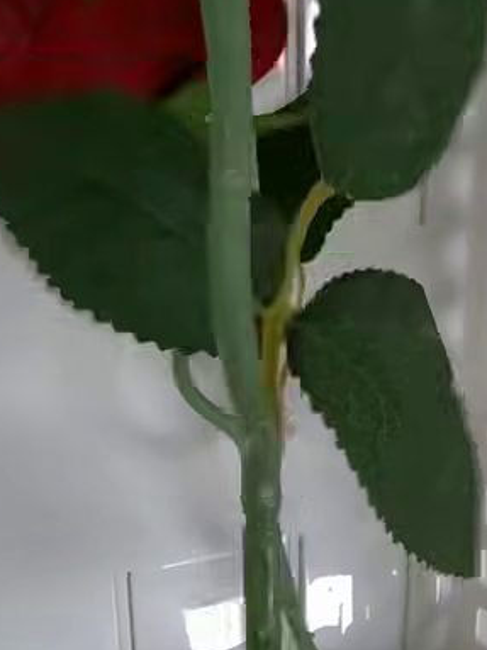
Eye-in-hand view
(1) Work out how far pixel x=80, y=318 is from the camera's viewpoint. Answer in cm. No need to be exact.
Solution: 19 centimeters.
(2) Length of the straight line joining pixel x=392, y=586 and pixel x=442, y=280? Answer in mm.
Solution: 114 millimeters.
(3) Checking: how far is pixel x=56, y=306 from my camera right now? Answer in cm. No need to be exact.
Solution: 19 centimeters.
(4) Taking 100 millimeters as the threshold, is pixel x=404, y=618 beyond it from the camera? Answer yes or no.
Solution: Yes.
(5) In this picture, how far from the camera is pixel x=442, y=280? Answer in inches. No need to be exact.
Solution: 9 inches.
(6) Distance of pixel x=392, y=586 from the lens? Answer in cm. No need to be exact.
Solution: 24 centimeters.
